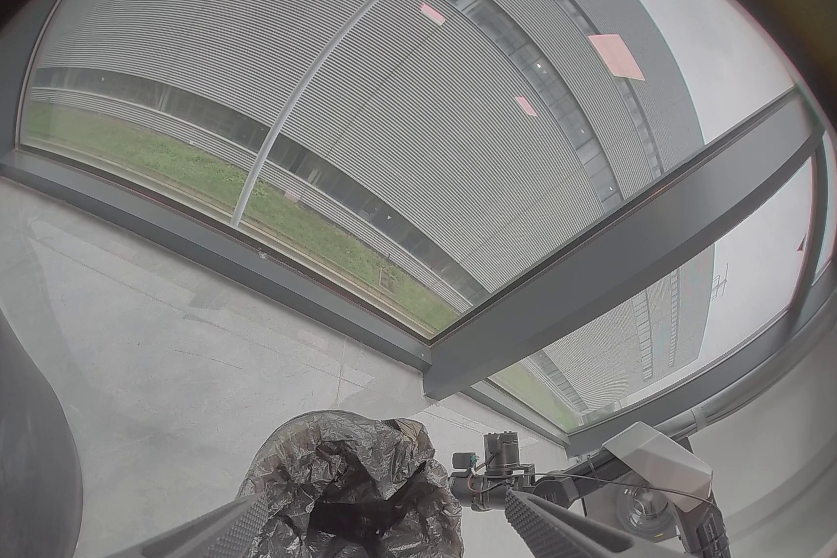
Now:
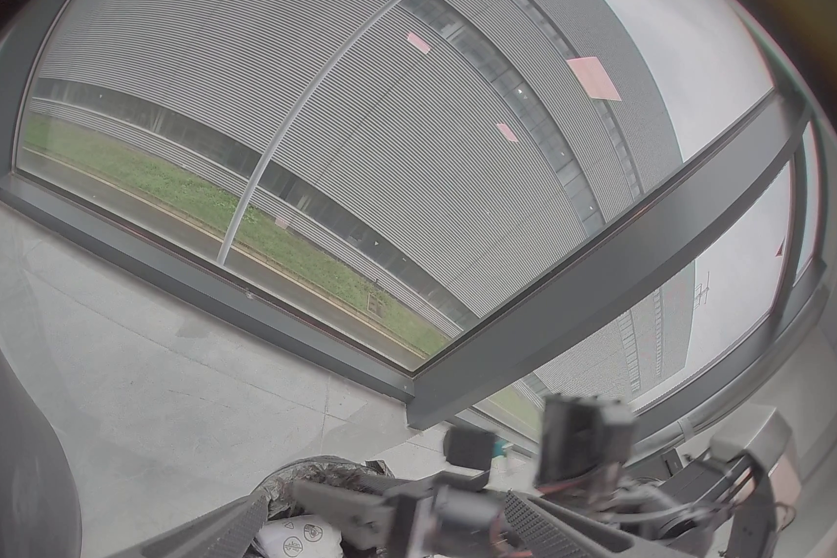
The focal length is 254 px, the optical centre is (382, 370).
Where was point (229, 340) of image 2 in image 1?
[241, 301]
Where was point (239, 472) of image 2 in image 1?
[250, 436]
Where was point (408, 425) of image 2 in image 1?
[424, 394]
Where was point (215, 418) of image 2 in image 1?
[226, 380]
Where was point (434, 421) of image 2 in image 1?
[449, 391]
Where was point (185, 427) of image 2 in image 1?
[194, 389]
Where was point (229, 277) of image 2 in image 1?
[241, 237]
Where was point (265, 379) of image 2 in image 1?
[278, 341]
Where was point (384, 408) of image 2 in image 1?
[401, 375]
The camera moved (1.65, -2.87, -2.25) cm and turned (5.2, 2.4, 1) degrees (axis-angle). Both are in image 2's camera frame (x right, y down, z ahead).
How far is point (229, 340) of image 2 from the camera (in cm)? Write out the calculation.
Match in image 1: (241, 301)
Lens distortion: too large to triangulate
Depth ≈ 48.8 cm
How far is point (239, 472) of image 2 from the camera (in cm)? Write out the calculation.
Match in image 1: (250, 436)
Lens distortion: too large to triangulate
Depth ≈ 37.9 cm
